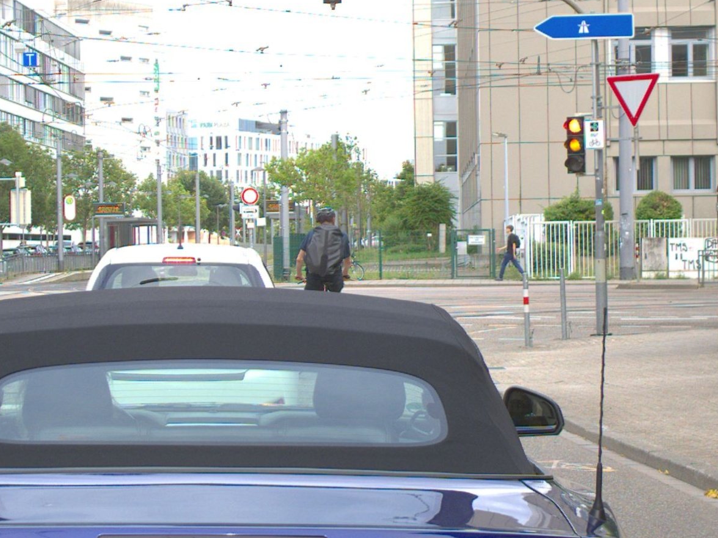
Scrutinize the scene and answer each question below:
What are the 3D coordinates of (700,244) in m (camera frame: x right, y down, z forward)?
(11.21, -0.81, 69.33)

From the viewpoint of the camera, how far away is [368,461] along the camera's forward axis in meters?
4.55

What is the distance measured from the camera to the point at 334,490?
13.5ft

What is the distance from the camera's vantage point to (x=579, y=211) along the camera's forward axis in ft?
244

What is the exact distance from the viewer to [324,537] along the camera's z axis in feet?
12.6

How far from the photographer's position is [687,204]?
244 ft

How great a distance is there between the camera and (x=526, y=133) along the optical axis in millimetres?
80303

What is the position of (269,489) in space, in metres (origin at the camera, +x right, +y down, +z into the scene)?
(-0.18, 0.43, 4.12)

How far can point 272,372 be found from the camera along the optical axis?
4.57m

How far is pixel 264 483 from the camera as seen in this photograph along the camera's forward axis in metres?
4.17

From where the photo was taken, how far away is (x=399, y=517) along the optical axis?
13.5 ft

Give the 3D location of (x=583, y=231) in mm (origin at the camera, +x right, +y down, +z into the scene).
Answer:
(7910, -1330, 74202)

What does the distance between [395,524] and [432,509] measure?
0.17m

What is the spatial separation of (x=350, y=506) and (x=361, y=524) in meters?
0.08
